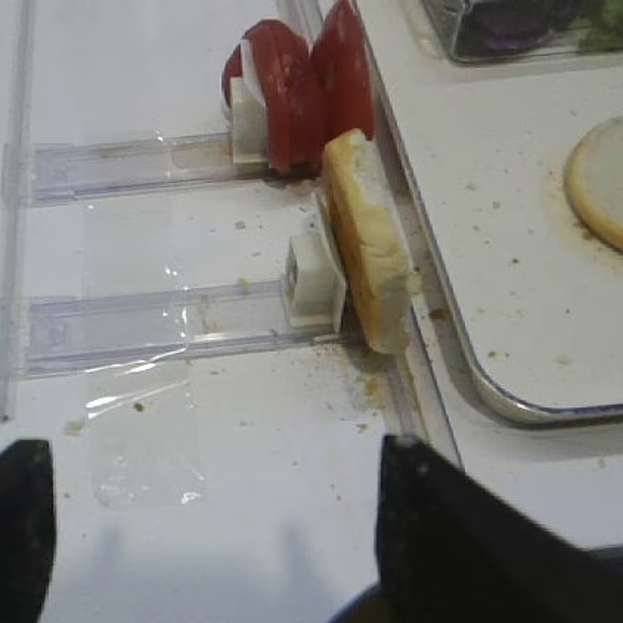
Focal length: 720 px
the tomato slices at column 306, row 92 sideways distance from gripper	1.8 in right
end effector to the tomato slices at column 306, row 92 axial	9.9 in
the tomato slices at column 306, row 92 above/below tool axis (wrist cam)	1.8 in up
